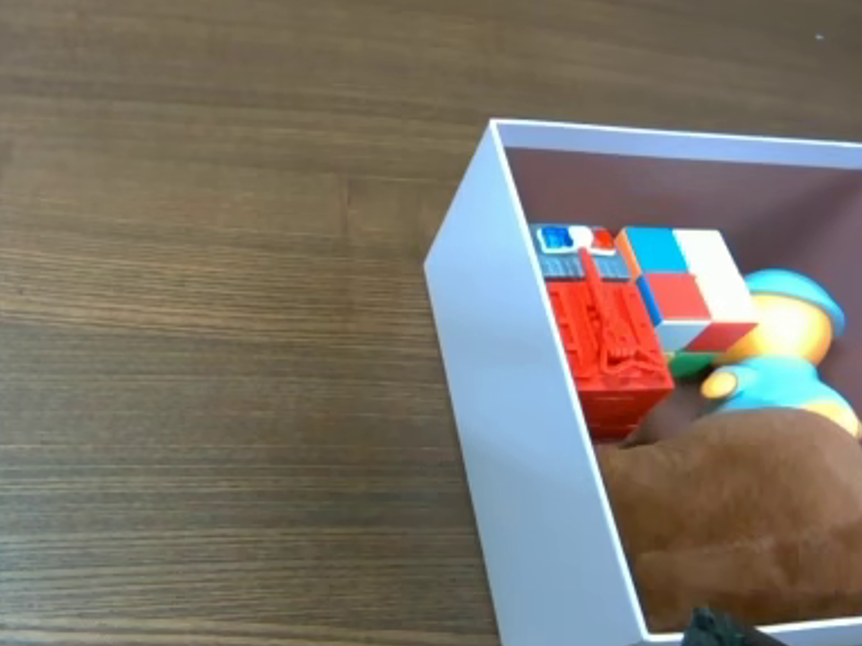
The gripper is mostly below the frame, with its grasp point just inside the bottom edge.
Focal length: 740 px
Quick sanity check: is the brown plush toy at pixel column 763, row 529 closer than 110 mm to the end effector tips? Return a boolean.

False

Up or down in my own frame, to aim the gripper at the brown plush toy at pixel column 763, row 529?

Down

